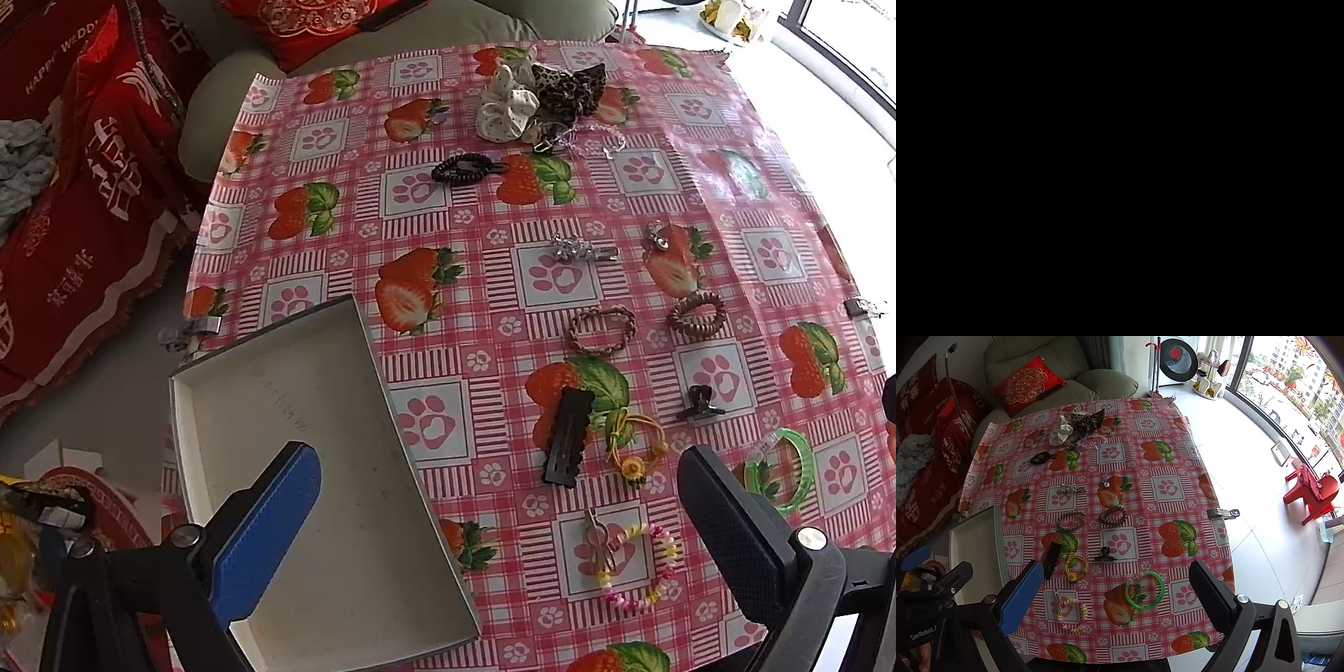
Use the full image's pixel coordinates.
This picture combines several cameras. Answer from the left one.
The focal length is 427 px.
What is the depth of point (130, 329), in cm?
93.1
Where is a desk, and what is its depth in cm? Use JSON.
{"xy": [630, 183], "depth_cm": 43.0}
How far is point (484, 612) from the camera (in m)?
0.271
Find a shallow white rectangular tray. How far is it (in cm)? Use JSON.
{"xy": [251, 404], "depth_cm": 33.4}
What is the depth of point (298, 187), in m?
0.442
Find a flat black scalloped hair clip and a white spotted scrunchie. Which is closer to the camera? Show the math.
Flat black scalloped hair clip: pixel (565, 435), depth ≈ 32.0 cm
White spotted scrunchie: pixel (510, 110), depth ≈ 43.0 cm
Depths: 32.0 < 43.0
Closer: flat black scalloped hair clip
